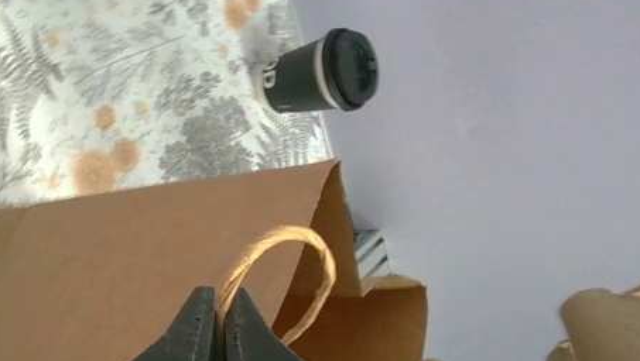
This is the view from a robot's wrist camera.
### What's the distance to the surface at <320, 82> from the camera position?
~65.1 cm.

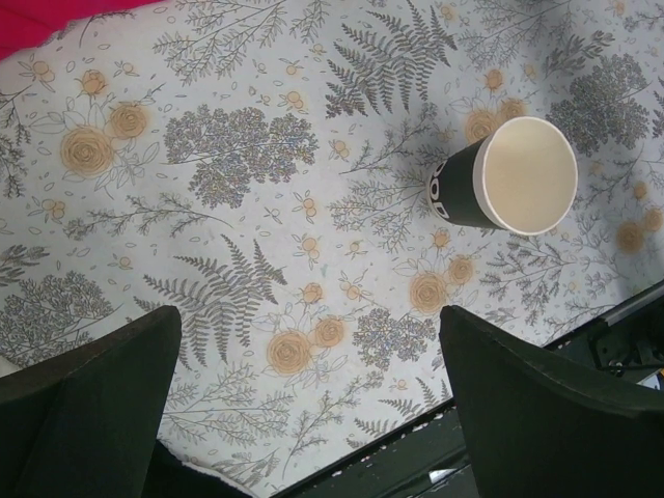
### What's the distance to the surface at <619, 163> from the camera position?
~50.9 cm.

